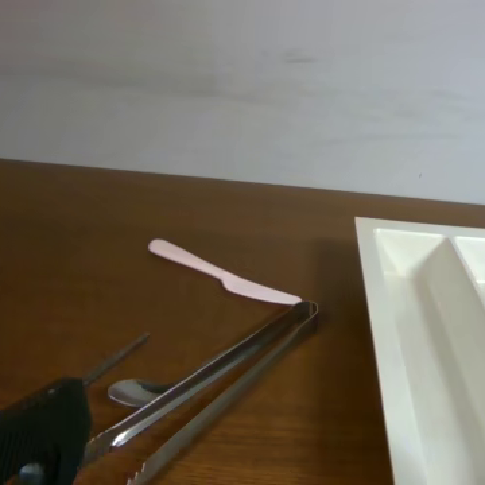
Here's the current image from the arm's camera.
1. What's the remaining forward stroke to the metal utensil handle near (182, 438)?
4.5 in
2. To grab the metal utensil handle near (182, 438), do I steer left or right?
left
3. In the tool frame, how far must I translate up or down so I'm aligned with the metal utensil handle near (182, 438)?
5.9 in down
